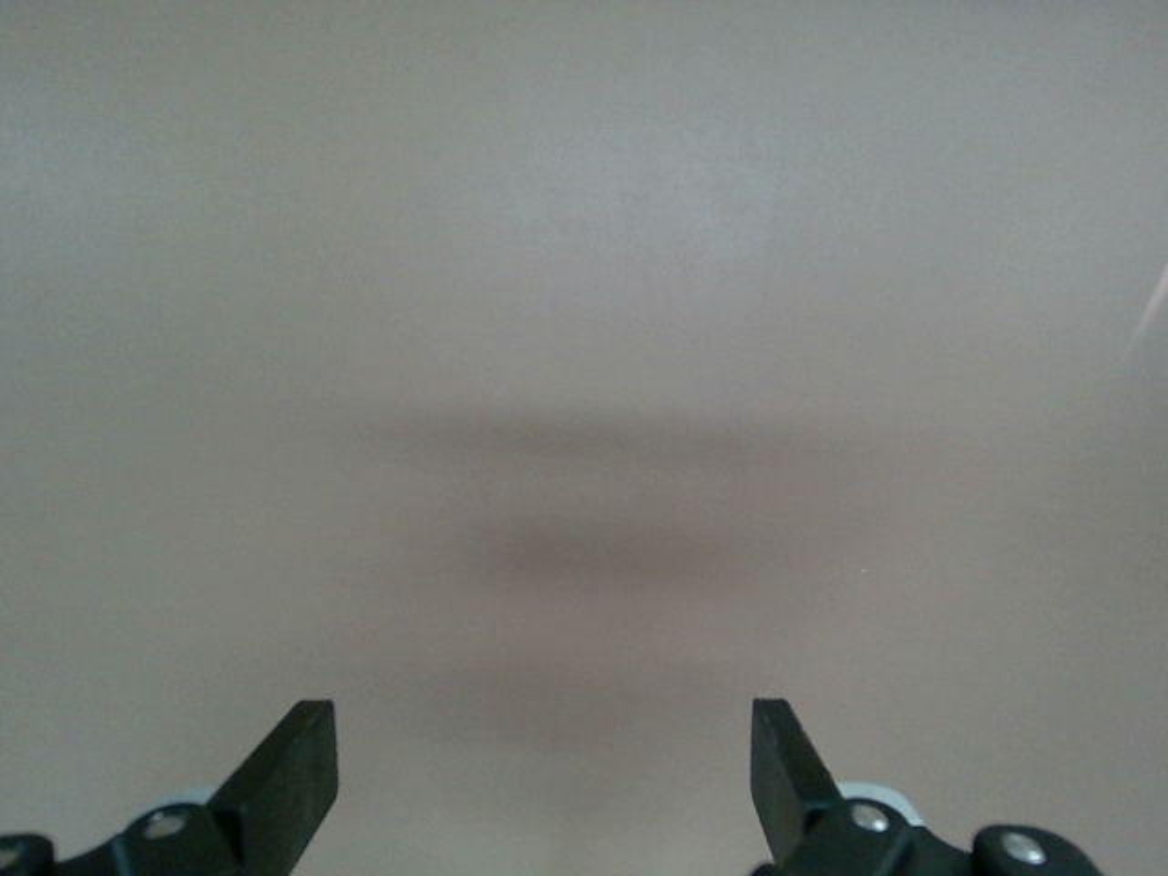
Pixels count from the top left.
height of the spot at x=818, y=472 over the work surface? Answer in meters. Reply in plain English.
It's 0.000 m up.
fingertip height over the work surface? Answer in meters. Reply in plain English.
The tips are 0.374 m up.
